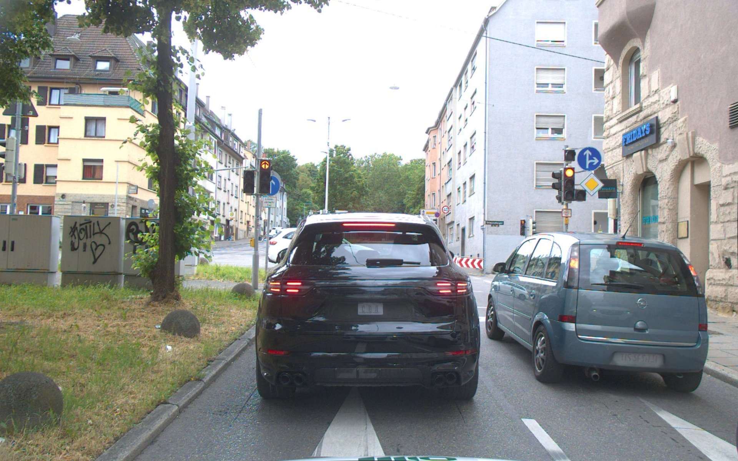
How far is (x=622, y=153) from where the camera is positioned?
55.7 ft

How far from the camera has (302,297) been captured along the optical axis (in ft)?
16.0

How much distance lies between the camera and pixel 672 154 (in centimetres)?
1424

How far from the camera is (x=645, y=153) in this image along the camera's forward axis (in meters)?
15.4

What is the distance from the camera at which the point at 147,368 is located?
5959 millimetres

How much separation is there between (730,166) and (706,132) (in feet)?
3.87

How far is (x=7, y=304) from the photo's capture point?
9328 millimetres

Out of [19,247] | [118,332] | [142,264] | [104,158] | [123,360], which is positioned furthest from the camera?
[104,158]

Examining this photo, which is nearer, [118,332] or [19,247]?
[118,332]

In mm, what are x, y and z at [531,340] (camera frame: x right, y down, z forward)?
(1847, 1282, 7320)

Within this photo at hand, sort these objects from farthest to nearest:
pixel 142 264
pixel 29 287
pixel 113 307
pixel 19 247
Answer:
1. pixel 19 247
2. pixel 29 287
3. pixel 142 264
4. pixel 113 307

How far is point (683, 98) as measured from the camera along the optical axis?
13763 mm

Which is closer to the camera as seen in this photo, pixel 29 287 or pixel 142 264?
pixel 142 264

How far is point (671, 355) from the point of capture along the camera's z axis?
241 inches

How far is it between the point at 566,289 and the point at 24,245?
418 inches

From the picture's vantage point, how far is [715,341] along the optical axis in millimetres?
6220

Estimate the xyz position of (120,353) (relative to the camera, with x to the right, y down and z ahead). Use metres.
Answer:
(-2.61, 1.23, 6.35)

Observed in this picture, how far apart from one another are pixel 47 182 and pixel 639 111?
47075mm

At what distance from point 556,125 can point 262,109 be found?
25002mm

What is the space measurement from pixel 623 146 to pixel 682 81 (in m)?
3.29

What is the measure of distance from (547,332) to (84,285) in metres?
9.45

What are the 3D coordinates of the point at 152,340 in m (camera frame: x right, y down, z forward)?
(-2.64, 1.29, 7.37)
